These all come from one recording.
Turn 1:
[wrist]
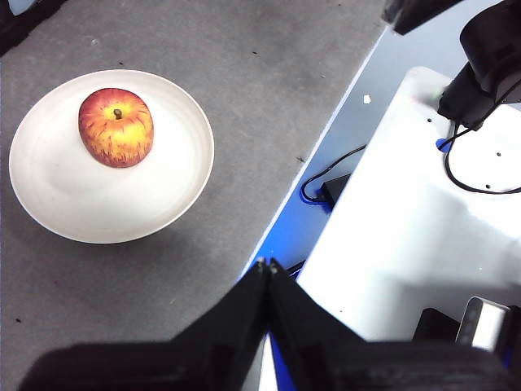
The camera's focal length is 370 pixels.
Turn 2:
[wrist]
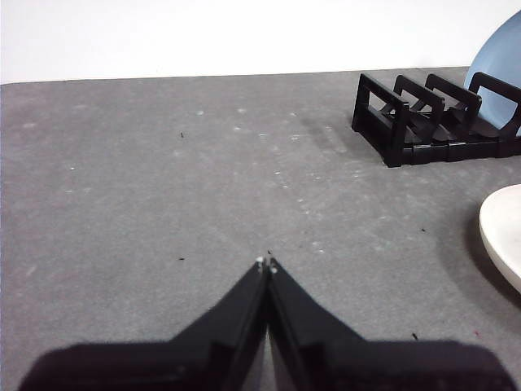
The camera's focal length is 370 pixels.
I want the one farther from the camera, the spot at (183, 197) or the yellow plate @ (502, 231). the spot at (183, 197)
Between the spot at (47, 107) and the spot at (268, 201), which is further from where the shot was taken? the spot at (47, 107)
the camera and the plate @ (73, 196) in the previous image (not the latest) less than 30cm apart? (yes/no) no
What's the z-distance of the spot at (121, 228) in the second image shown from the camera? 33.3cm
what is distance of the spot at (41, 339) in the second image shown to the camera 24.0cm
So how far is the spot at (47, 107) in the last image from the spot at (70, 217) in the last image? 31.1cm
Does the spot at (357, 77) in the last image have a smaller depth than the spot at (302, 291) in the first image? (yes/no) no
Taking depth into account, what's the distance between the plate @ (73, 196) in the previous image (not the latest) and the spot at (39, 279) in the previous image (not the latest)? 8.5cm
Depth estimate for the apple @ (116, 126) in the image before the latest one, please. 36.0cm
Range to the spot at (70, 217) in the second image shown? 34.5cm
